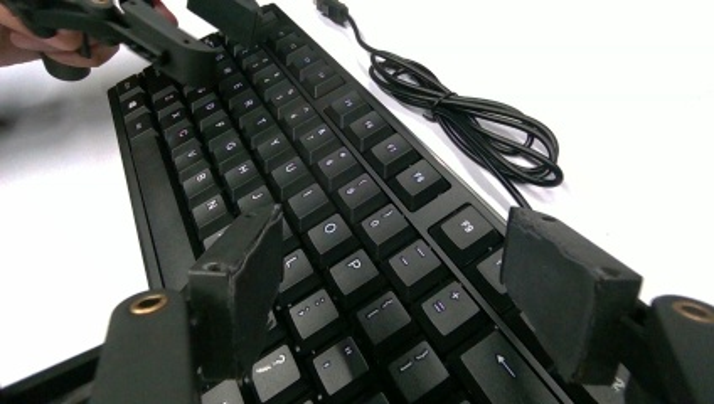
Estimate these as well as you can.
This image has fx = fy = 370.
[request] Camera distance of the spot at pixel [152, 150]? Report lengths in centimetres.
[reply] about 19.3 cm
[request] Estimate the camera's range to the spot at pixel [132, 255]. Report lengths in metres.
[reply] about 0.175 m
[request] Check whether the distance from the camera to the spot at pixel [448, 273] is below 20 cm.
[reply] yes
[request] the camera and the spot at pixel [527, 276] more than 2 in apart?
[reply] yes
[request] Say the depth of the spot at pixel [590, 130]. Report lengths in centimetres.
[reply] about 16.6 cm
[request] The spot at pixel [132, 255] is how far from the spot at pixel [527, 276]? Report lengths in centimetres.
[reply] about 17.4 cm
